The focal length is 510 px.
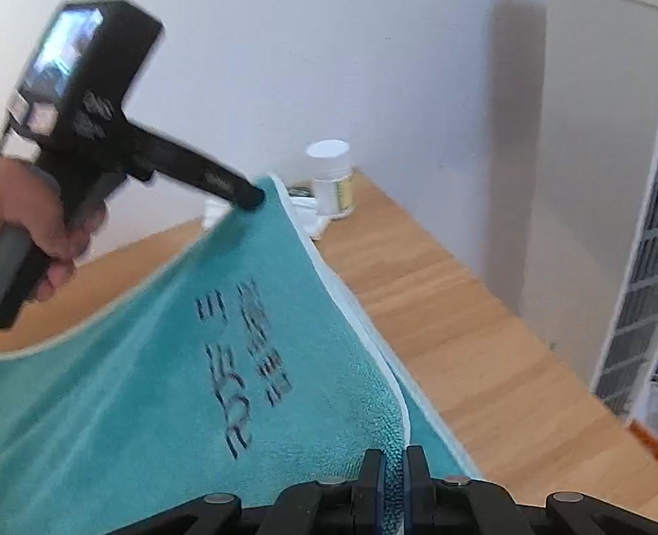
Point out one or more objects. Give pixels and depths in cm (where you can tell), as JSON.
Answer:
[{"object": "table", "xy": [506, 362], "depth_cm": 33.8}, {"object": "raised teal towel", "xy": [143, 390]}]

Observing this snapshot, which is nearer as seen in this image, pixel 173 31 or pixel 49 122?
pixel 49 122

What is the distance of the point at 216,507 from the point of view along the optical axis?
0.268 ft

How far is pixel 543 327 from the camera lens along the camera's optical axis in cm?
63.5

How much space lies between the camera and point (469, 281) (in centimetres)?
41.0

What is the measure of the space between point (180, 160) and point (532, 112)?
0.554 meters

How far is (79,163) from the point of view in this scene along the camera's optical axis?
0.736ft

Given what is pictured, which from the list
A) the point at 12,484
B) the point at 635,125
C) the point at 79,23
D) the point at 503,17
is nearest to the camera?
the point at 79,23

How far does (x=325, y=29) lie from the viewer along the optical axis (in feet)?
1.637

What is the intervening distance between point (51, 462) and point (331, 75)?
0.441 meters

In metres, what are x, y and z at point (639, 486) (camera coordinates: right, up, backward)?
(0.181, -0.125, -0.248)

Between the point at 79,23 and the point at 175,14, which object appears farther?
the point at 175,14

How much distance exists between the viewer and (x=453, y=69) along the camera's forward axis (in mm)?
579

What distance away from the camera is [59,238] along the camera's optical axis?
0.226 meters

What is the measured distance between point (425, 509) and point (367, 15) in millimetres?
520

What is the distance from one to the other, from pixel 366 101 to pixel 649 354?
0.460 m

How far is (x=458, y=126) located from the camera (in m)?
0.627

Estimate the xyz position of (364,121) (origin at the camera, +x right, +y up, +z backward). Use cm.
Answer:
(3.7, 16.6, -57.5)
